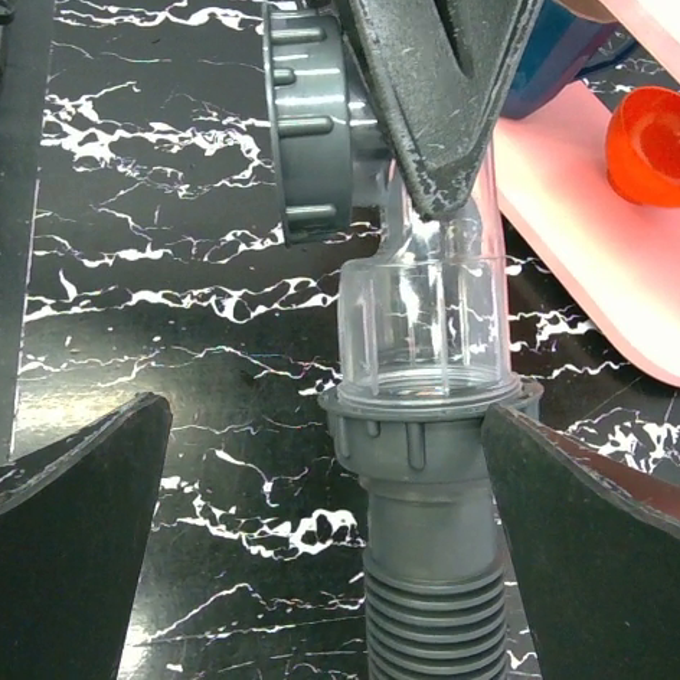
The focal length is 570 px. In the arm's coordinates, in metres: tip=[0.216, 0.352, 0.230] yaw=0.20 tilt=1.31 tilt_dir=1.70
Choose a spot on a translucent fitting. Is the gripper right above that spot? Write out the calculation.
Translucent fitting: pixel (424, 306)
Where the gripper would land: (228, 519)
Error right in the picture ≈ 0.025 m
Error up in the picture ≈ 0.028 m
Picture right, in the arm's axes = (cos(yaw), sin(yaw)) = (cos(0.20), sin(0.20)) = (0.980, 0.199)
Picture up, in the arm's axes = (-sin(yaw), cos(yaw)) = (-0.199, 0.980)
Move = error right * picture right + error up * picture up = 0.025 * (0.980, 0.199) + 0.028 * (-0.199, 0.980) = (0.019, 0.032) m
New position = tip + move = (0.216, 0.352) + (0.019, 0.032) = (0.235, 0.384) m
Length of the move = sqrt(0.019^2 + 0.032^2) = 0.037 m
Lined up (within 0.02 m)? 0.037 >= 0.02, so no
